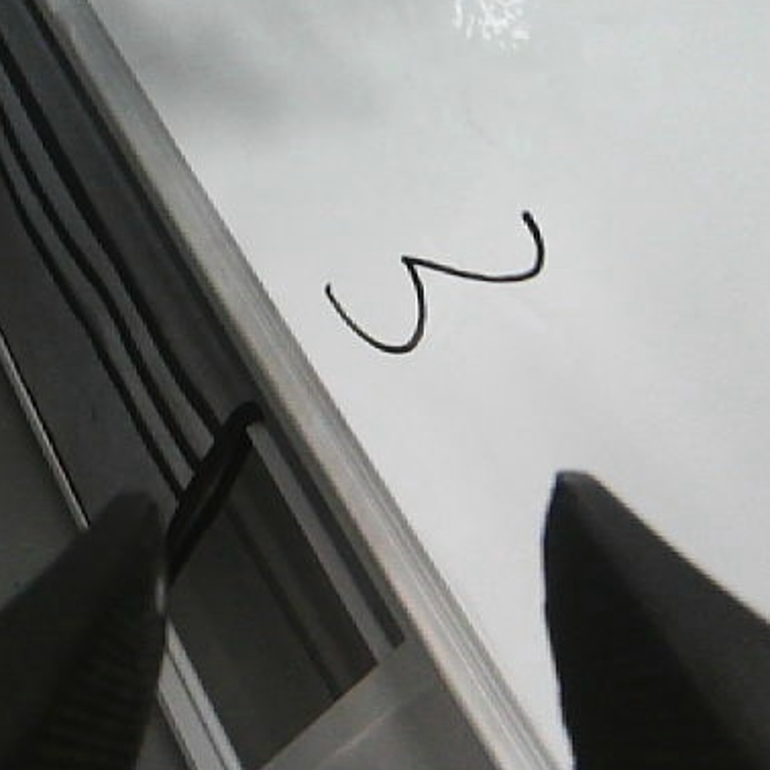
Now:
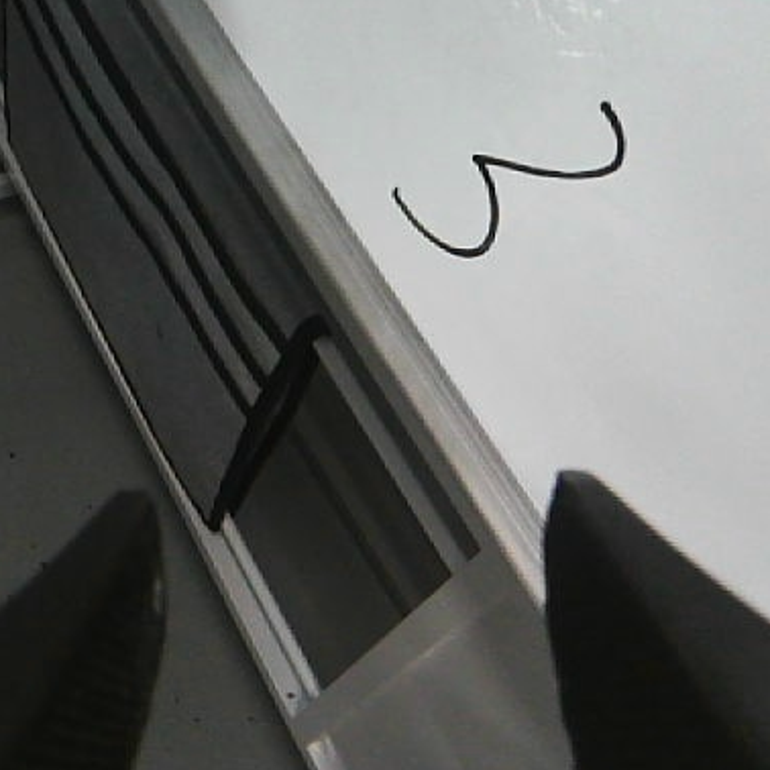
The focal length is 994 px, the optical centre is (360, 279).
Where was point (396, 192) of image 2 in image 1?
[328, 288]
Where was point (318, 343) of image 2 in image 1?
[251, 429]
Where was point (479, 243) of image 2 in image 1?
[407, 340]
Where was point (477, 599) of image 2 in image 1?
[401, 690]
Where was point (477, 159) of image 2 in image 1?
[406, 260]
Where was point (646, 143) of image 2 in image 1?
[564, 251]
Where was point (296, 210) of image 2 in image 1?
[232, 303]
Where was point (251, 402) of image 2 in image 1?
[184, 485]
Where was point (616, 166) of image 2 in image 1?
[536, 271]
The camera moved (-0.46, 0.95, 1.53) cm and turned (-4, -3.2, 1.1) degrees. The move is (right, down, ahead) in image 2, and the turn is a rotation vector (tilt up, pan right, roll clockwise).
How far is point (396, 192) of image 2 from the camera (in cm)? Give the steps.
Same point in image 1: (328, 288)
Lens distortion: small
Corrected for the turn = (328, 288) rotated by (4, 3.2, -1.1) degrees = (383, 219)
Shift in y = 219 - 192 = 27 px
Pixels from centre = 219 - 279 = -60 px
Depth = (focal length × move down - pixels from centre × move ahead) / shift = (994 × 0.95 - (-60) × 1.53) / 27 = (944.3 - (-91.8)) / 27 = 1036.1 / 27 = 38.4 cm
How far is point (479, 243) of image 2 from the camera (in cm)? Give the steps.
Same point in image 1: (407, 340)
Lens distortion: small
Corrected for the turn = (407, 340) rotated by (4, 3.2, -1.1) degrees = (463, 269)
Shift in y = 269 - 243 = 26 px
Pixels from centre = 269 - 279 = -10 px
Depth = (focal length × move down - pixels from centre × move ahead) / shift = (994 × 0.95 - (-10) × 1.53) / 26 = (944.3 - (-15.3)) / 26 = 959.6 / 26 = 36.9 cm
